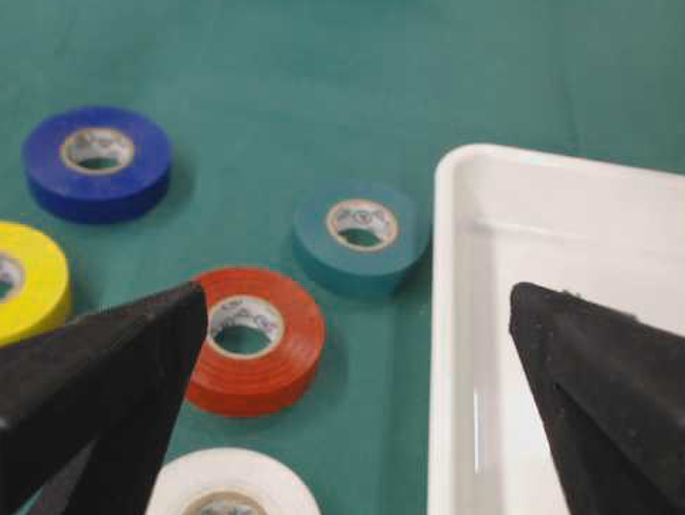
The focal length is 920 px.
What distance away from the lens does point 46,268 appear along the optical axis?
1.368 ft

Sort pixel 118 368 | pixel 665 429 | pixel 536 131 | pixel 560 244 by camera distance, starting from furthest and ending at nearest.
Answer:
pixel 536 131 > pixel 560 244 > pixel 118 368 > pixel 665 429

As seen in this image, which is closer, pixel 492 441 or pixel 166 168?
pixel 492 441

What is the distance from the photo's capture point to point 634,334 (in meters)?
0.115

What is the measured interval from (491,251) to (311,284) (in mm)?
101

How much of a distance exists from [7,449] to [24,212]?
39.5 centimetres

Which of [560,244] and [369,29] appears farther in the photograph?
[369,29]

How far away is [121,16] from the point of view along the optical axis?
1.925 feet

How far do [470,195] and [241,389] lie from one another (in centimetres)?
17.4

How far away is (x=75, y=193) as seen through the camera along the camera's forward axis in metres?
0.451

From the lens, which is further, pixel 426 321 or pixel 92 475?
pixel 426 321

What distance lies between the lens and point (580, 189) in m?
0.487

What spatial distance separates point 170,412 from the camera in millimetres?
138

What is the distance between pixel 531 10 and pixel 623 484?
23.23 inches

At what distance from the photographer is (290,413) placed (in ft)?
1.313

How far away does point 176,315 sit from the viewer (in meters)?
0.137

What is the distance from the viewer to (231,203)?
0.485 m

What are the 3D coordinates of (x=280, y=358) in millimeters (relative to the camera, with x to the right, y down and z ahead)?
(-27, 43, 398)

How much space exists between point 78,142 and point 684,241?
32.9cm

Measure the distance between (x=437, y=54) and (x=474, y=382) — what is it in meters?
0.265

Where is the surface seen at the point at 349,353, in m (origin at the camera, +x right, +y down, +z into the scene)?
(0.003, 0.045, 0.427)

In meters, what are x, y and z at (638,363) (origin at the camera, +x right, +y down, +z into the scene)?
(0.034, 0.012, 0.104)

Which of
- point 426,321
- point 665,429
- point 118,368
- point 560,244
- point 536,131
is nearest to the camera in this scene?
point 665,429
